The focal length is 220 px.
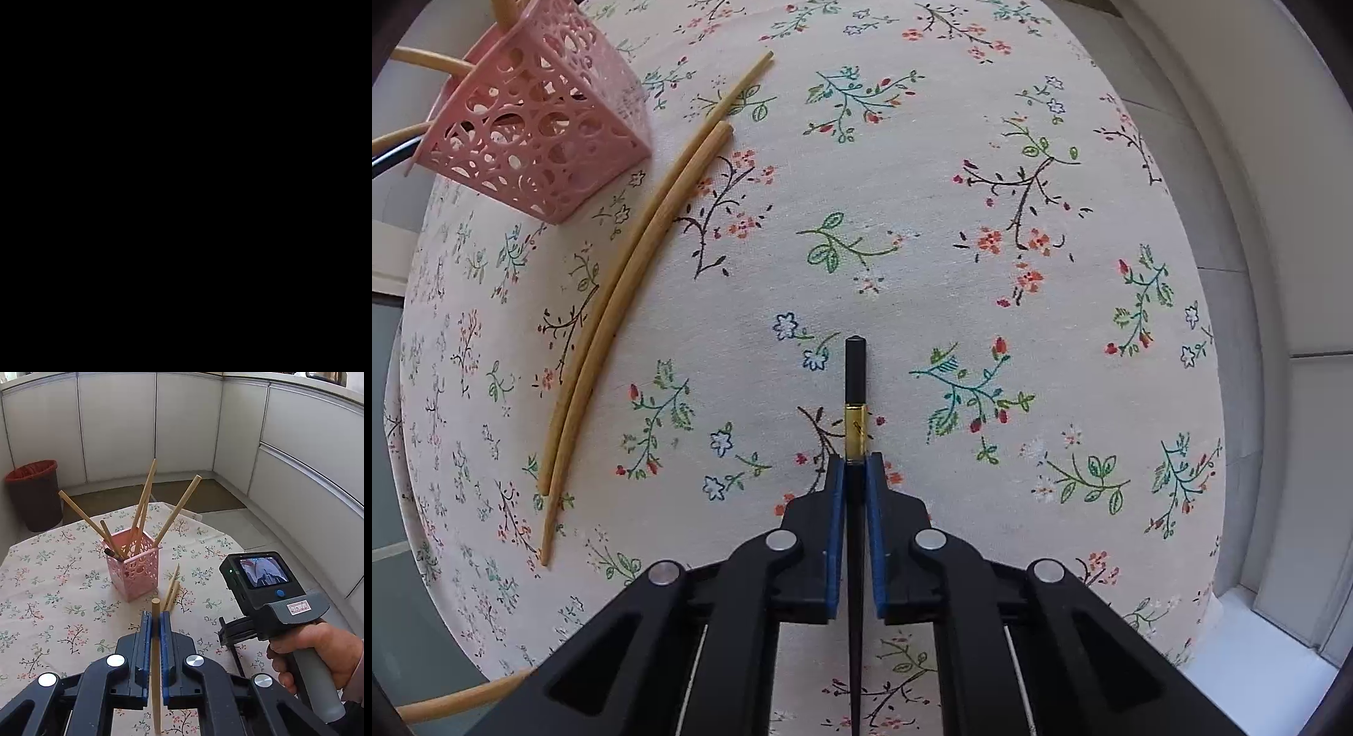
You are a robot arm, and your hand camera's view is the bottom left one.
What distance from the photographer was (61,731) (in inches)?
1.76

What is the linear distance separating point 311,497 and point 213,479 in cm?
82.2

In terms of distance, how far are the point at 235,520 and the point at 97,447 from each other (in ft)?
2.741

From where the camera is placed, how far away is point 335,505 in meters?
0.660

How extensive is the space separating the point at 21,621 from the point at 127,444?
106.3cm

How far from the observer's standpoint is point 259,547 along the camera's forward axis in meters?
0.979

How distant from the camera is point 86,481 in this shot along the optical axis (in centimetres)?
112.6

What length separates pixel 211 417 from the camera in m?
1.141

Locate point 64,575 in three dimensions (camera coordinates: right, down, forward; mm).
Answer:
(-244, 42, 408)

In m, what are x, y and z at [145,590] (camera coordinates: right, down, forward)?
(-0.067, 0.066, 0.393)

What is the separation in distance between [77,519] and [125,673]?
1088 mm

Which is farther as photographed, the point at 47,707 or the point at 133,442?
the point at 133,442

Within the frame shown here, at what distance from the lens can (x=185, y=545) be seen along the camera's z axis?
518 millimetres

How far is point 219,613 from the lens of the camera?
0.383 metres

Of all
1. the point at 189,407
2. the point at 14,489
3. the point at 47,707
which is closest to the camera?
the point at 47,707

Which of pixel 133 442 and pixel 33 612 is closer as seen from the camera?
pixel 33 612

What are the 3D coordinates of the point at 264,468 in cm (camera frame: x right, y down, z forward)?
(41.4, -42.2, 97.1)

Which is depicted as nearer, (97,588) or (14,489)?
(97,588)

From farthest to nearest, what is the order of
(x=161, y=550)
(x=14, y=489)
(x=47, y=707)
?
(x=14, y=489) → (x=161, y=550) → (x=47, y=707)

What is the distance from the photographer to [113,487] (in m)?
1.239

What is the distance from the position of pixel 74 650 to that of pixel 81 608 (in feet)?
0.278

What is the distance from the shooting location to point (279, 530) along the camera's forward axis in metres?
1.026

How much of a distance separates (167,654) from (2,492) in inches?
42.07
